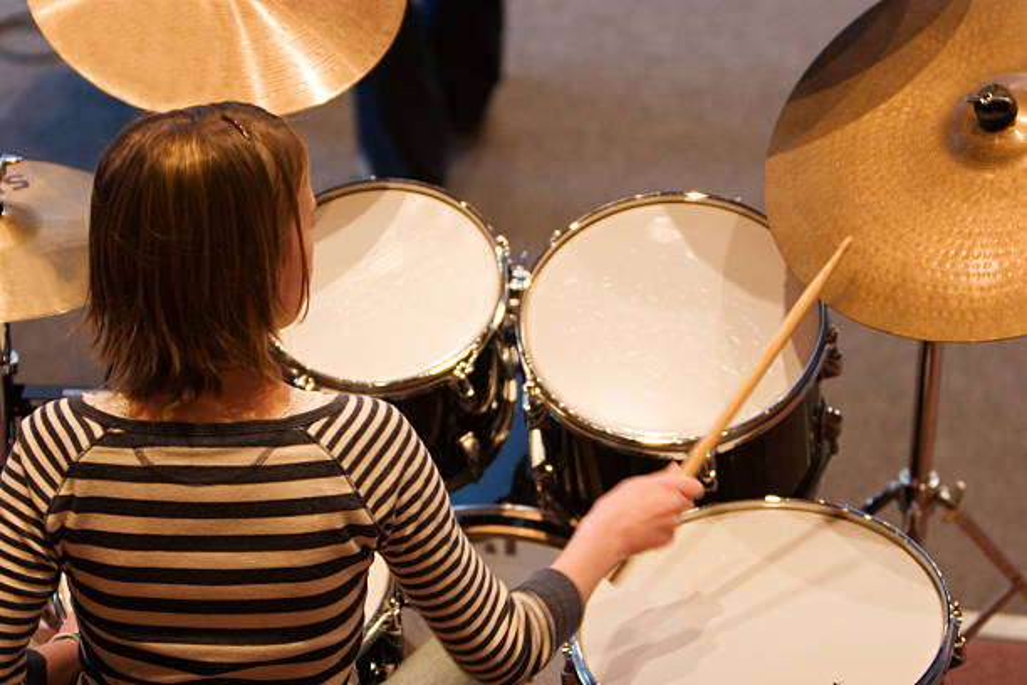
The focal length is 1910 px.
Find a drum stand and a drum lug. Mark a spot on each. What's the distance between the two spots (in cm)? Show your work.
Drum stand: pixel (932, 489), depth ≈ 226.4 cm
Drum lug: pixel (959, 637), depth ≈ 182.1 cm
Offset in the image plane ≈ 12.9 cm
Depth offset = 226.4 − 182.1 = 44.3 cm
Straight-line distance = √(offset in the image plane² + depth offset²) = √(12.9² + 44.3²) = 46.1 cm
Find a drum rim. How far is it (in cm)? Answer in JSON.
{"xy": [663, 439], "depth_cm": 200.0}
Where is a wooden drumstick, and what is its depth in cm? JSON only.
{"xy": [754, 373], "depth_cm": 176.7}
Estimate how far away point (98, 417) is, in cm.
151.9
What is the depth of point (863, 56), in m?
1.998
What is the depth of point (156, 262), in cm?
146.5
